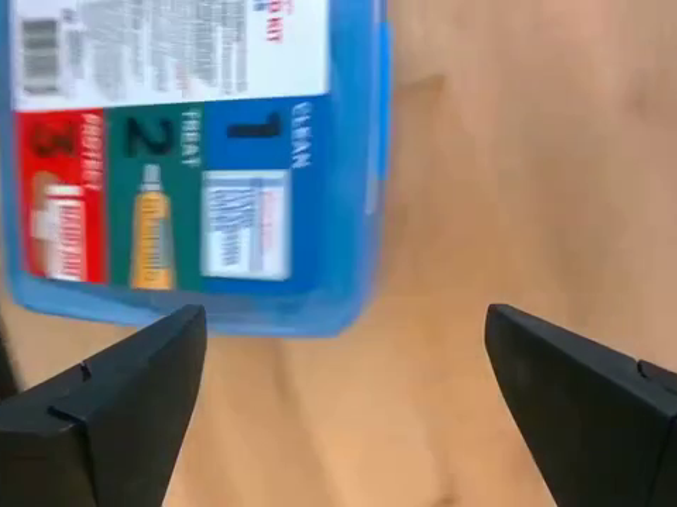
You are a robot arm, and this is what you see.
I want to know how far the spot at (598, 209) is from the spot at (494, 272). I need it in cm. about 3.9 centimeters
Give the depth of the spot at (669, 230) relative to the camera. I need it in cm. about 15.4 centimeters
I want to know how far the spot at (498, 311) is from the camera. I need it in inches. about 4.1 inches
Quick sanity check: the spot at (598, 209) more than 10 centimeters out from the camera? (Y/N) Y
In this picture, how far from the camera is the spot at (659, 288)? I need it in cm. about 15.6 centimeters
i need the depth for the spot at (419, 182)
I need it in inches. about 6.7 inches
